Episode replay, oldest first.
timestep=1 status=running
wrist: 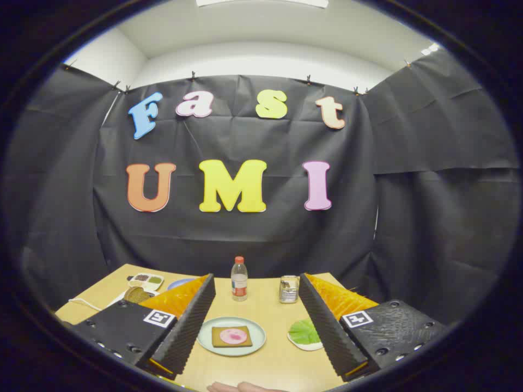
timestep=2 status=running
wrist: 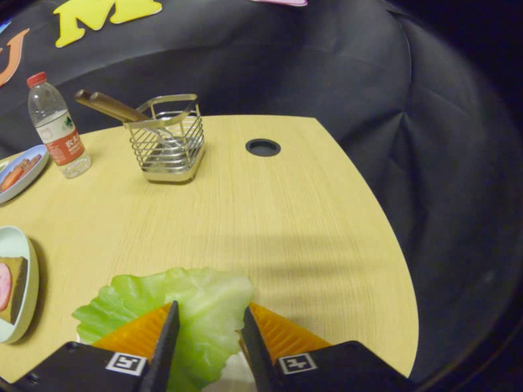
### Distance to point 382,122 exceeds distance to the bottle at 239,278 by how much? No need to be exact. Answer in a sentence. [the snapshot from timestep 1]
Point 382,122 is farther by 22 centimeters.

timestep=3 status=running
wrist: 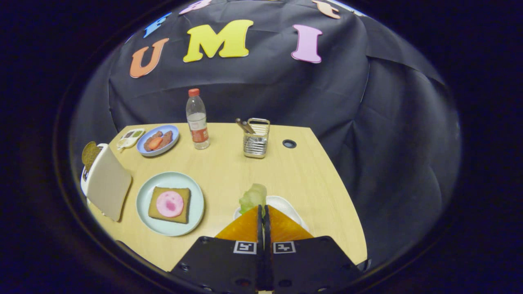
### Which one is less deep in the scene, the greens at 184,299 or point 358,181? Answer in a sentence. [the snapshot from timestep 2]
The closer one is the greens at 184,299.

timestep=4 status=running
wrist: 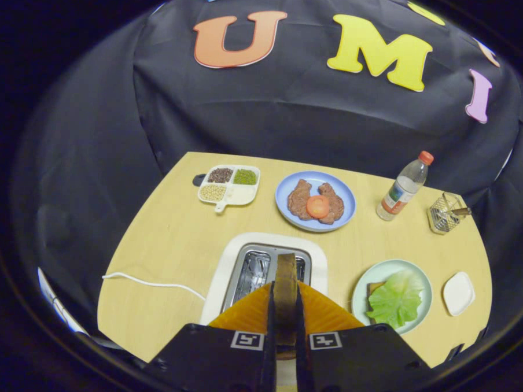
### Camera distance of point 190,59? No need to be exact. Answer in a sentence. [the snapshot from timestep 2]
Its depth is about 43 centimeters.

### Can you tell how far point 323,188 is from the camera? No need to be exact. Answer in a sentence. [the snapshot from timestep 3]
It's about 35 centimeters away.

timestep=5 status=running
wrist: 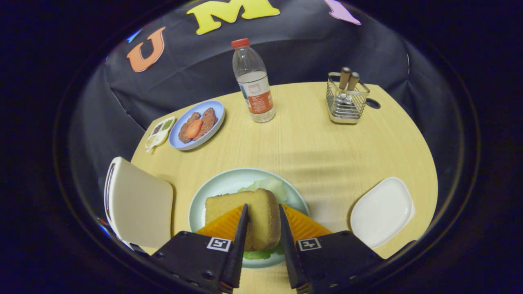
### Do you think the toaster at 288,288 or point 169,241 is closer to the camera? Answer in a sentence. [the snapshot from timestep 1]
The closer one is the toaster at 288,288.

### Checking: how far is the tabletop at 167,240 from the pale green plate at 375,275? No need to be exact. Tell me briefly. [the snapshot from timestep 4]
Close to 46 centimeters.

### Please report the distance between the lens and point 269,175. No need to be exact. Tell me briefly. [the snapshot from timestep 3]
About 38 centimeters from the camera.

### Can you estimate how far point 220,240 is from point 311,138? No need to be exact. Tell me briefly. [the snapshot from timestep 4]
Straight line: 51 centimeters.

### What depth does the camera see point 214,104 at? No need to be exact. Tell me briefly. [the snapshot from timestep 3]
Maybe 65 centimeters.

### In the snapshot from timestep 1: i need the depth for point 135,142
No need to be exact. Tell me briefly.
Roughly 79 centimeters from the viewpoint.

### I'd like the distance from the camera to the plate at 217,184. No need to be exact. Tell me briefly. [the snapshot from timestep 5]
Somewhere near 22 centimeters.

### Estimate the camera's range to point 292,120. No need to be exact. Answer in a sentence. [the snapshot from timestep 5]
I'd say 31 centimeters.

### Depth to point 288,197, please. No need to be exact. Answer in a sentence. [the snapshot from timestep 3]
It's roughly 32 centimeters from the lens.

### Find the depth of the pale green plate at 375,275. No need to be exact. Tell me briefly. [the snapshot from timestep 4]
29 centimeters.

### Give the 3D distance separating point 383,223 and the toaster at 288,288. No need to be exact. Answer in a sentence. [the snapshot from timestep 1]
They're about 69 centimeters apart.

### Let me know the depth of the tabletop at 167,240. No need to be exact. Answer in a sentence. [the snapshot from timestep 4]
It's 38 centimeters away.

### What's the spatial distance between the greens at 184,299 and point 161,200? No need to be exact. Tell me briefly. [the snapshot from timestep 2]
approx 16 centimeters

